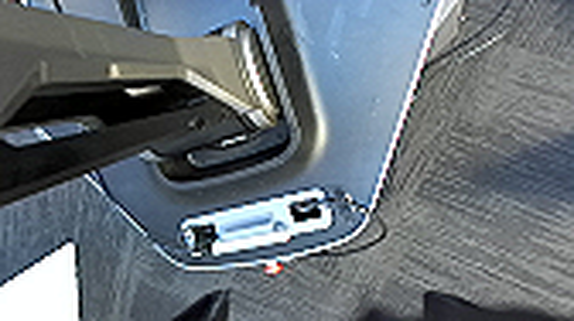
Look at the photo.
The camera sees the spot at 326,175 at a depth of 15.0 inches.
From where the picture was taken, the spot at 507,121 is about 21.4 inches away.
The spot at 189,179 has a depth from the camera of 16.4 inches.
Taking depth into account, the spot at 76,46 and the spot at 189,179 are 11.3 inches apart.
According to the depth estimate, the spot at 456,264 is 24.9 inches from the camera.
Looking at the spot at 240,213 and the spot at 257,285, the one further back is the spot at 257,285.
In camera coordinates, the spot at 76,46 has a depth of 5.5 inches.
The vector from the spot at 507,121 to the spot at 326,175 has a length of 16.0 inches.
